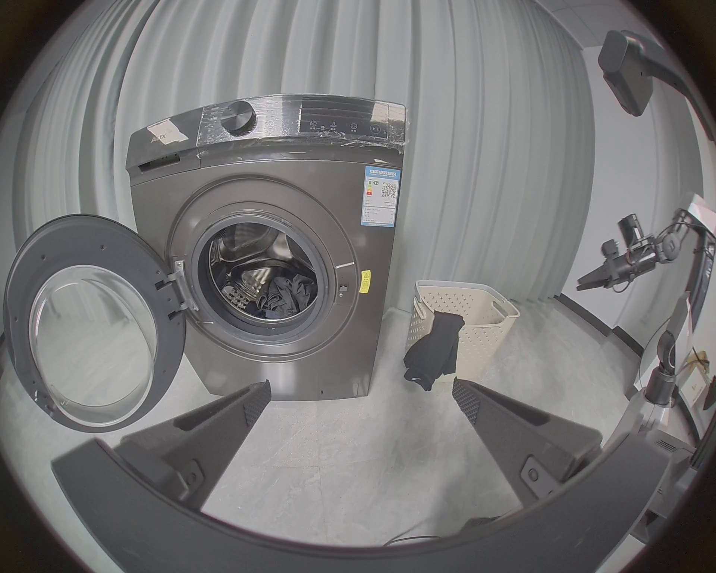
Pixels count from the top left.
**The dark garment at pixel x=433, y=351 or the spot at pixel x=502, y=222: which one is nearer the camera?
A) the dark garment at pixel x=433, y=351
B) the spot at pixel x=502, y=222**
A

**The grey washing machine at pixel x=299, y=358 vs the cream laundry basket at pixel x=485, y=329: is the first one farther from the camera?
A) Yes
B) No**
B

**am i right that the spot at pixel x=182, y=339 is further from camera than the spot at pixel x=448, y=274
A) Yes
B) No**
B

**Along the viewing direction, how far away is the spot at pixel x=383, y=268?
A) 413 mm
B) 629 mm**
A

